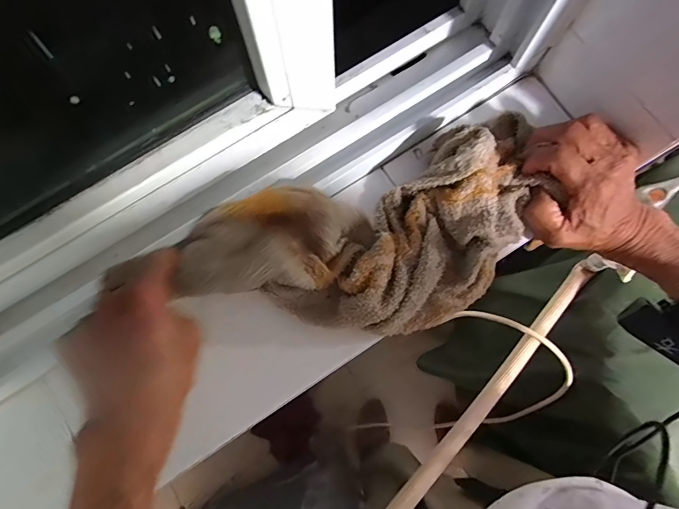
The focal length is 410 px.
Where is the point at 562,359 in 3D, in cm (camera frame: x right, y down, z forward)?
(25.7, 12.1, 48.5)

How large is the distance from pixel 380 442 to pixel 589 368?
0.775 metres

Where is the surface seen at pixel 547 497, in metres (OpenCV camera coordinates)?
(0.178, 0.208, 0.360)

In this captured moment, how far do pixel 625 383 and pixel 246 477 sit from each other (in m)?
0.964

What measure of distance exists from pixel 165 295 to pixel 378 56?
266 mm

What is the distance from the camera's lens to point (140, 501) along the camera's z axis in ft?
0.691

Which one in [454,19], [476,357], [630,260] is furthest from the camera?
[476,357]

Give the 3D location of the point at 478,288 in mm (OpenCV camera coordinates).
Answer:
(110, 27, 332)

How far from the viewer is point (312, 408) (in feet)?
3.613

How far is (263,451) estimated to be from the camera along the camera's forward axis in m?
1.140

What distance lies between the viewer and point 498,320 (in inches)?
20.23

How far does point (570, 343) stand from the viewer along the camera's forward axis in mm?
496

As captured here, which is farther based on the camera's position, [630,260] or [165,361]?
[630,260]

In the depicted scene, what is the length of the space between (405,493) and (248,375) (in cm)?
19.1

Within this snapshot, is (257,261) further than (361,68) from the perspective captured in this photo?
No

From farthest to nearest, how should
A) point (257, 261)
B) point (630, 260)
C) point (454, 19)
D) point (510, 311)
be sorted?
point (510, 311) → point (454, 19) → point (630, 260) → point (257, 261)

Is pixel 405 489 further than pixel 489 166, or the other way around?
pixel 405 489

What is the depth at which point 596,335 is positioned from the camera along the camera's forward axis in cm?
49.3

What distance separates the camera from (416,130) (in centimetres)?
34.6

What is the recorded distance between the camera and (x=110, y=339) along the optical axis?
0.244m

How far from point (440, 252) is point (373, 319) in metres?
0.078

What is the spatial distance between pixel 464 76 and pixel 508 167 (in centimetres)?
10.4

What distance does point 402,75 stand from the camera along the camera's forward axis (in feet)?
1.276
